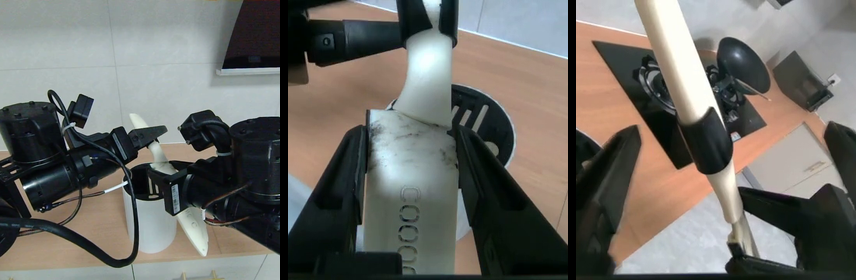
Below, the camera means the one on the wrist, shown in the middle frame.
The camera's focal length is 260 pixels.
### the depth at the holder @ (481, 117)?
11.7 inches

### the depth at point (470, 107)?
12.3 inches

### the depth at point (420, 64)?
5.0 inches

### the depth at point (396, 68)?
26.3 inches

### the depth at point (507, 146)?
10.9 inches

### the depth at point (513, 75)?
25.7 inches

